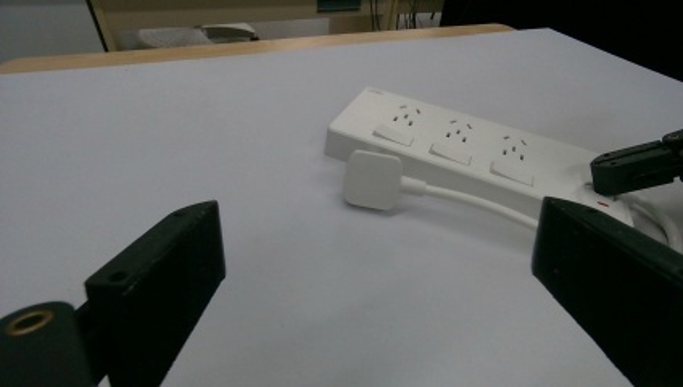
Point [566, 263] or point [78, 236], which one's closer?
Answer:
point [566, 263]
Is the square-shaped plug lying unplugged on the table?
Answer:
Yes, it is.
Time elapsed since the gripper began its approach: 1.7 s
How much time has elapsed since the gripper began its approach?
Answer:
1.7 s
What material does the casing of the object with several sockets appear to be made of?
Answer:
White plastic
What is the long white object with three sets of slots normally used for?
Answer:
It is normally used to supply electricity to several devices from a single wall outlet.
